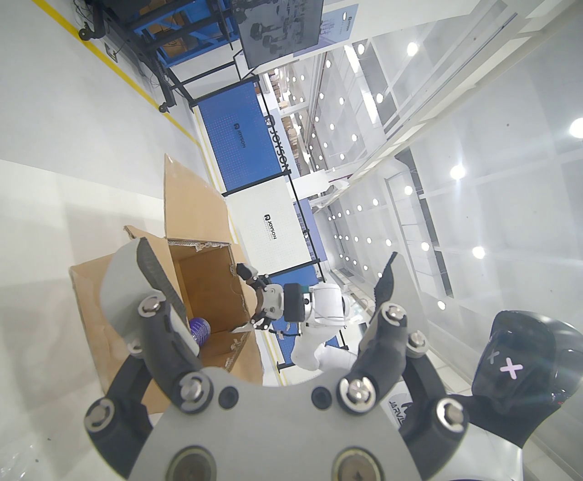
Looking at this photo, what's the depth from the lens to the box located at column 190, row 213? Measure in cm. 35.7 centimeters
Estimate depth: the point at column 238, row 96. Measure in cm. 308.5 centimeters
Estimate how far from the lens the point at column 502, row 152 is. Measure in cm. 327.3 centimeters
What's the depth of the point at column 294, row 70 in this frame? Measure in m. 5.282 meters
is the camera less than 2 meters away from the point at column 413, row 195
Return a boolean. false
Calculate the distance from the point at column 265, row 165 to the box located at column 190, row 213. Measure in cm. 300.2 centimeters
